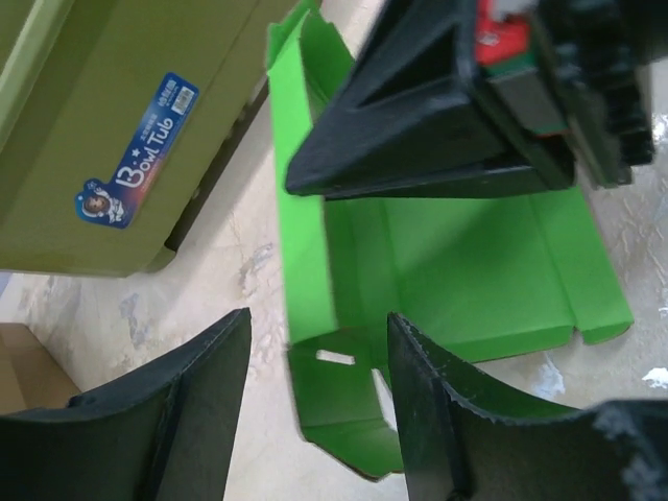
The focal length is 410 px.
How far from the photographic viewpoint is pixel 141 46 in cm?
24.5

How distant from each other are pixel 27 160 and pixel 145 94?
0.079 m

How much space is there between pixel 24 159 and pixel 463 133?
0.256 metres

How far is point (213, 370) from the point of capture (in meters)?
0.102

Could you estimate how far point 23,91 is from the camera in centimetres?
21.1

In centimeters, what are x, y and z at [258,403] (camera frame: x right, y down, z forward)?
(-6.0, 10.9, 29.7)

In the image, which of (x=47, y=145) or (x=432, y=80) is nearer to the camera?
(x=432, y=80)

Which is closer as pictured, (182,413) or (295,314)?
(182,413)

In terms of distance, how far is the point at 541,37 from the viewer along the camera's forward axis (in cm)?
6.8

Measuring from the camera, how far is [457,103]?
0.081m

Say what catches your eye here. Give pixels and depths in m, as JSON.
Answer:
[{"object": "box floor", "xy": [470, 262], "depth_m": 0.220}]

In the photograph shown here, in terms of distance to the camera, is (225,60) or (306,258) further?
(225,60)

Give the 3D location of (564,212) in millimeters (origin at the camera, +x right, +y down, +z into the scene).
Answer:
(113, -21, 204)

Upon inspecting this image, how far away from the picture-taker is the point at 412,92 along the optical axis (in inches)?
4.38

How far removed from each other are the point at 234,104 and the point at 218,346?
26.1 centimetres

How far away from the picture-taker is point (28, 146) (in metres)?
0.231

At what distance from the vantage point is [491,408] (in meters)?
0.067

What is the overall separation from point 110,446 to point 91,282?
1.488ft
